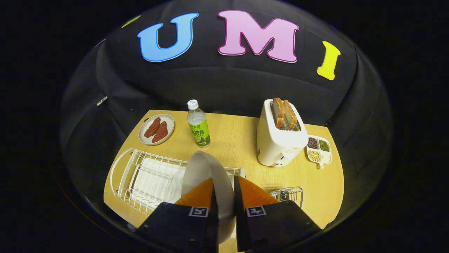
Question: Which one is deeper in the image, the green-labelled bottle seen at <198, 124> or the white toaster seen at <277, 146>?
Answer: green-labelled bottle

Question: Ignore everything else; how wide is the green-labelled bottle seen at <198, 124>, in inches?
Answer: 2.1

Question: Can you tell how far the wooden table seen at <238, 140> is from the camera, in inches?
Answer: 17.9

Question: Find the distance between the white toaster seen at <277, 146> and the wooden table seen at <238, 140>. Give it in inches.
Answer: 7.9

